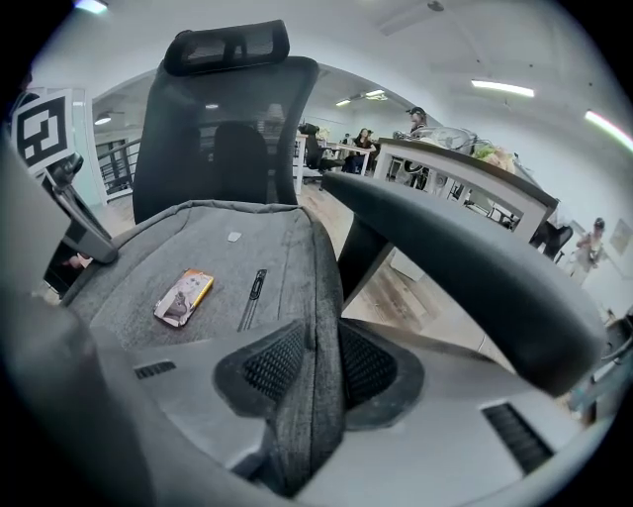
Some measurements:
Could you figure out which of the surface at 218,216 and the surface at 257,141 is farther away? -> surface at 257,141
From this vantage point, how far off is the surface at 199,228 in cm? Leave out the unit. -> 20.5
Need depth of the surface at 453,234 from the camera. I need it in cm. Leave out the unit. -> 3.9
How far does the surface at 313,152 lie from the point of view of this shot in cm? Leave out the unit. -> 229.6
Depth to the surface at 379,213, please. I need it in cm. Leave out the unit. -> 7.6
